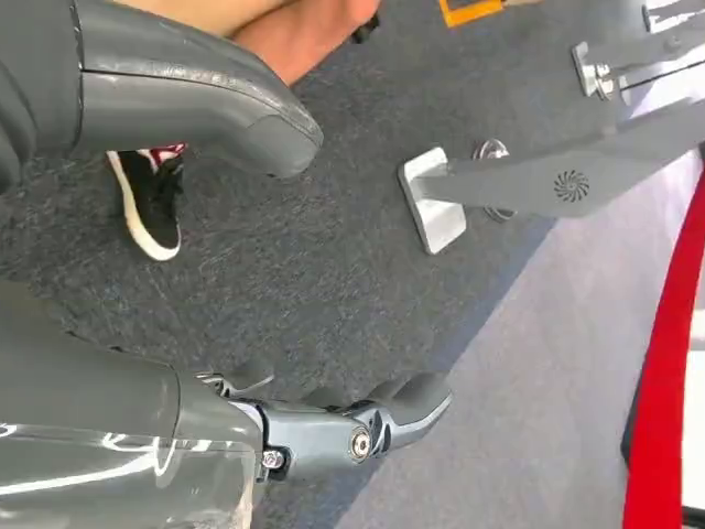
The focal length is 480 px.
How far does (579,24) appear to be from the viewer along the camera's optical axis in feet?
11.883

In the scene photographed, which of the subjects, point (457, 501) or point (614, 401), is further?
point (614, 401)

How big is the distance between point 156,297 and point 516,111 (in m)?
2.166

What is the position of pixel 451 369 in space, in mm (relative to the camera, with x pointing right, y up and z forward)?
(358, -386, 1765)

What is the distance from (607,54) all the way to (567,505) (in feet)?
9.708

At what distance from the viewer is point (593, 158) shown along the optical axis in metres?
1.331

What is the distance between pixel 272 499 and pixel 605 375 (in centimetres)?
249.1

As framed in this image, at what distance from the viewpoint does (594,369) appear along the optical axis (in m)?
2.817

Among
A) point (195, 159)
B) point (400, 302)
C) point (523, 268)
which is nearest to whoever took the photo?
point (195, 159)

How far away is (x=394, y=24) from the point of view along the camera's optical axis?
1.816 m

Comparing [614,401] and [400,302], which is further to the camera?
[614,401]

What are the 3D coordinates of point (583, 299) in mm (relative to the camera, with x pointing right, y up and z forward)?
(1331, -202, 2824)

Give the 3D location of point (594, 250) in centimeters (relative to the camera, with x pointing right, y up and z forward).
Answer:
(151.9, 8.6, 308.1)

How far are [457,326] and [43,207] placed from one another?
56.12 inches

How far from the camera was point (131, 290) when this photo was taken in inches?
37.70

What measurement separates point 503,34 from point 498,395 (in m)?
1.847

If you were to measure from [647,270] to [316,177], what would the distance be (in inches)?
141.33

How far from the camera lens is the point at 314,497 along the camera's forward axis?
48.41 inches

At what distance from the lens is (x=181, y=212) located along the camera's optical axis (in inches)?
41.96

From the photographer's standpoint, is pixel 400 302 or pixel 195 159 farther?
pixel 400 302

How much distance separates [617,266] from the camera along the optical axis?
3.394 metres

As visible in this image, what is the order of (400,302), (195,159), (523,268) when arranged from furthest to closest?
(523,268) → (400,302) → (195,159)

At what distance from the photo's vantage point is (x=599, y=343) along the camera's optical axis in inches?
115.22
